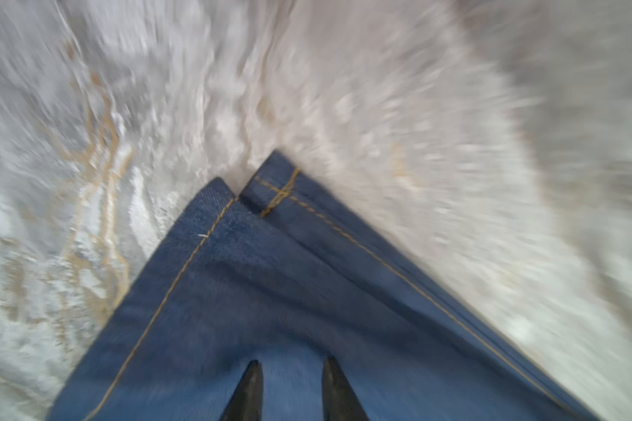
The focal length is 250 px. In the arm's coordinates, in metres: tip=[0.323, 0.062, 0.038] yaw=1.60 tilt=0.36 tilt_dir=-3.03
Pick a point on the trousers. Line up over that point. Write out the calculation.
Trousers: pixel (290, 289)
Spot straight below the gripper: (290, 342)
Error right in the image ≈ 0.000 m
Error up in the image ≈ 0.024 m
Image right, in the arm's axes = (cos(yaw), sin(yaw)) = (cos(1.60), sin(1.60)) = (-0.029, 1.000)
Image up, in the arm's axes = (-sin(yaw), cos(yaw)) = (-1.000, -0.029)
Move = error right × image right + error up × image up = 0.000 × (-0.029, 1.000) + 0.024 × (-1.000, -0.029) = (-0.024, -0.001) m
Target = tip + move = (0.323, 0.062) + (-0.024, -0.001) = (0.299, 0.061) m
Distance to move = √((-0.024)² + (-0.001)²) = 0.024 m
Lined up to begin with (within 0.02 m)? 0.024 ≥ 0.02, so no
